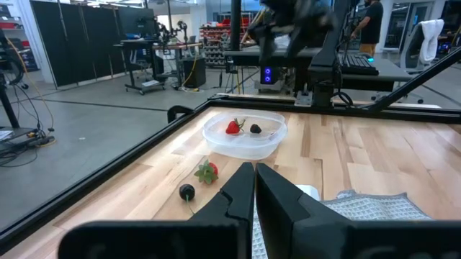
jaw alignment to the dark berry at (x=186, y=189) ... left by 8.2 cm and down by 15.0 cm
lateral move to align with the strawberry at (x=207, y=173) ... left by 5.4 cm
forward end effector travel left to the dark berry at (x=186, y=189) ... 20.9 cm
